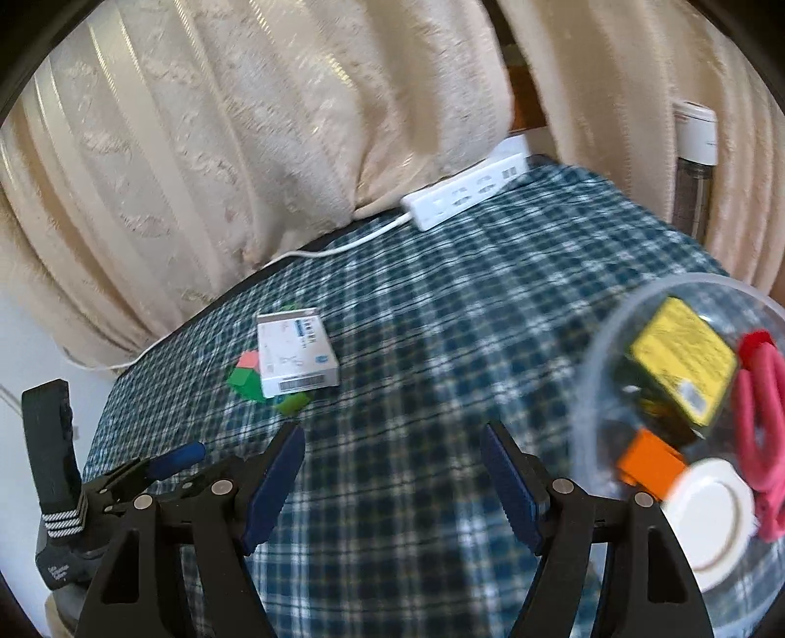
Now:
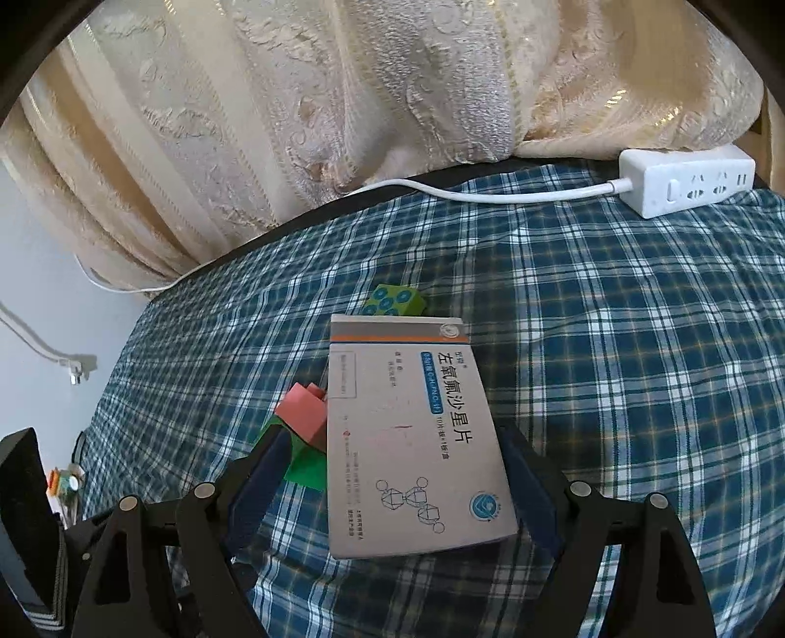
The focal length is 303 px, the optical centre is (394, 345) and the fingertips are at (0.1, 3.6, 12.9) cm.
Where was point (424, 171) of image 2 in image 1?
[305, 243]
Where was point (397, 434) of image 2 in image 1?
[285, 344]
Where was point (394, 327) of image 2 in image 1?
[284, 314]
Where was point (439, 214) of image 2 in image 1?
[313, 267]
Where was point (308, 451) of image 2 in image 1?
[253, 374]
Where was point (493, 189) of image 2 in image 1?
[344, 243]
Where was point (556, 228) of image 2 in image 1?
[371, 255]
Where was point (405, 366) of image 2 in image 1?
[288, 325]
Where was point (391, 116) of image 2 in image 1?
[278, 214]
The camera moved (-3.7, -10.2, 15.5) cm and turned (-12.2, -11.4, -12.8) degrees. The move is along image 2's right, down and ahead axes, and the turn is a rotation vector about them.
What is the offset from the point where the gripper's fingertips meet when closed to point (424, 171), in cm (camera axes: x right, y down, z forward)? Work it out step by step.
Same point in image 1: (305, 243)
Lens distortion: too large to triangulate
Depth by eye: about 27.8 cm
Right of the camera: about 3.1 cm
Down from the camera: about -18.2 cm
Offset = (right, down, depth) - fingertips = (3.1, -18.2, 27.8) - (0.1, 3.6, 12.9) = (3.0, -21.8, 14.9) cm
Between the fingers? no
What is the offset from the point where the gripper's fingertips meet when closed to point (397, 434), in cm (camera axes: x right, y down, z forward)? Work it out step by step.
Same point in image 1: (285, 344)
Lens distortion: small
Without the rotation = (285, 344) rotated by (12.2, 11.4, 12.8) degrees = (357, 263)
Shift in y = 263 - 434 = -171 px
Pixels from centre = 263 - 345 = -82 px
Depth = (focal length * move down - pixels from centre * move ahead) / shift = (303 * (-10.2) - (-82) * 15.5) / (-171) = (-3090.6 - (-1271)) / (-171) = -1819.6 / (-171) = 10.6 cm
Right of the camera = (x - centre x) * depth / focal length = (397 - 394) * 10.6 / 303 = 0.1 cm
Down from the camera = (y - centre y) * depth / focal length = (434 - 345) * 10.6 / 303 = 3.1 cm
Offset = (right, down, depth) - fingertips = (0.1, 3.1, 10.6) - (0.1, 3.6, 12.9) = (0.0, -0.5, -2.3) cm
Between the fingers? maybe
